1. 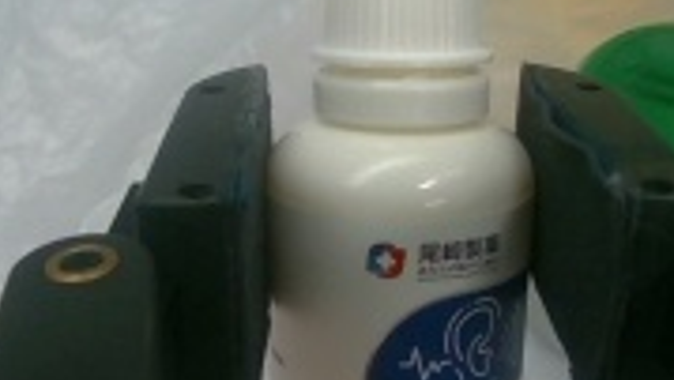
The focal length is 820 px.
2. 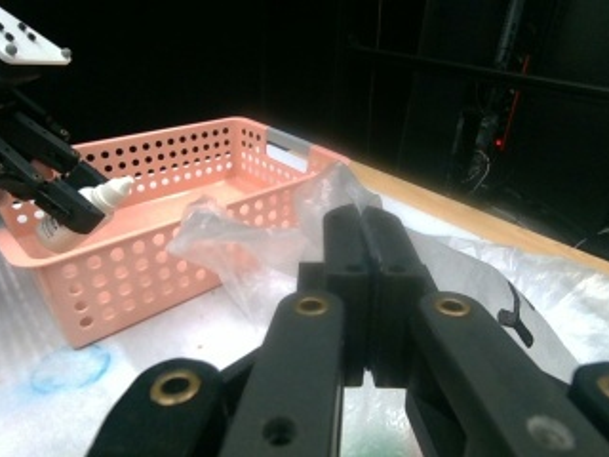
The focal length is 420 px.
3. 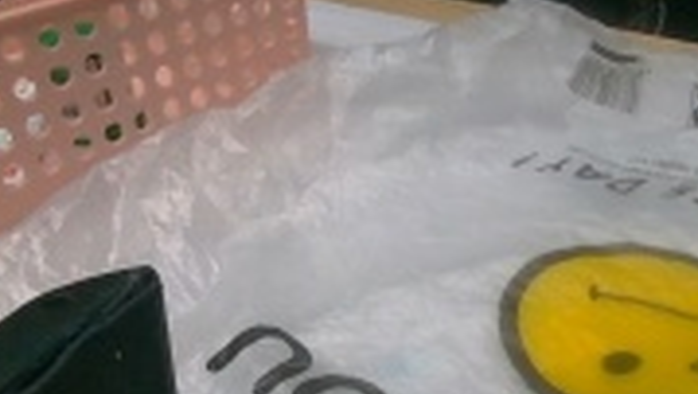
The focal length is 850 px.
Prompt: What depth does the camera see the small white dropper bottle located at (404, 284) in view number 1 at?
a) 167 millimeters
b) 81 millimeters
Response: b

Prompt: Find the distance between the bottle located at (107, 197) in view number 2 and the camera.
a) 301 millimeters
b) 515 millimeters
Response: a

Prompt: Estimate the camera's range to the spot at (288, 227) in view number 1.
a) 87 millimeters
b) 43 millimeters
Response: a

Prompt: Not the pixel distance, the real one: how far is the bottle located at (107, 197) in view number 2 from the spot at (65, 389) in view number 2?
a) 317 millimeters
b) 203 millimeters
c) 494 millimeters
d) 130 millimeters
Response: d

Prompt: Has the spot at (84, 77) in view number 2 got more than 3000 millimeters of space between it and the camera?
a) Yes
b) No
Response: b

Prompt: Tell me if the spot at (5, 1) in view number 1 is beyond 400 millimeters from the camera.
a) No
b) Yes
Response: a

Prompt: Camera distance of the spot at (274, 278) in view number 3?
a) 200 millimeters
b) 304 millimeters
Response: b

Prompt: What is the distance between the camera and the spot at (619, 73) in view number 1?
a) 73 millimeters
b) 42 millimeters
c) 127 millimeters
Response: c

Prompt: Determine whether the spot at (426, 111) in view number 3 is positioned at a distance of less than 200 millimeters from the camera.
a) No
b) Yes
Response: a

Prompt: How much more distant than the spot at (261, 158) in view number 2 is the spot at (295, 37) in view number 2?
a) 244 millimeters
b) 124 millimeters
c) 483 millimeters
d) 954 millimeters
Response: d

